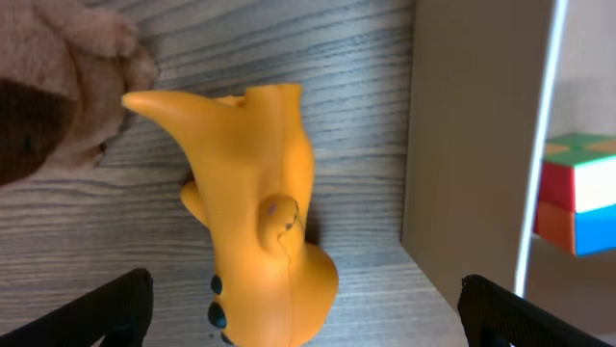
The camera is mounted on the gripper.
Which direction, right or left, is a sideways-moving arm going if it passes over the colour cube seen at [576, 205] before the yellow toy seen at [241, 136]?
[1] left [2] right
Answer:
[1] left
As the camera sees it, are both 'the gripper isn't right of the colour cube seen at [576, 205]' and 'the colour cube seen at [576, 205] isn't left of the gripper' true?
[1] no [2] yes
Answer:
[2] yes
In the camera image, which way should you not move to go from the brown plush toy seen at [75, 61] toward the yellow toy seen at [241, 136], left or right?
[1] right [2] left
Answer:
[2] left
